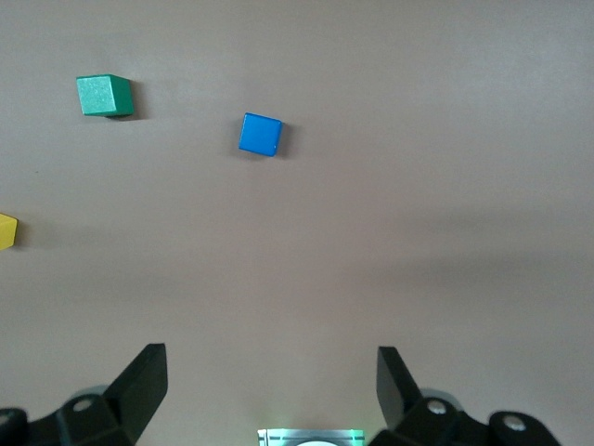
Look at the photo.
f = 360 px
Tell me the distance from the camera to the small blue cube seen at (261, 134). Answer: 48.6 centimeters.
Compared to 2.3 centimeters, is the small blue cube seen at (261, 134) wider? Answer: Yes.
i need the depth for the green cube seen at (105, 95) Answer: 48.3 centimeters.
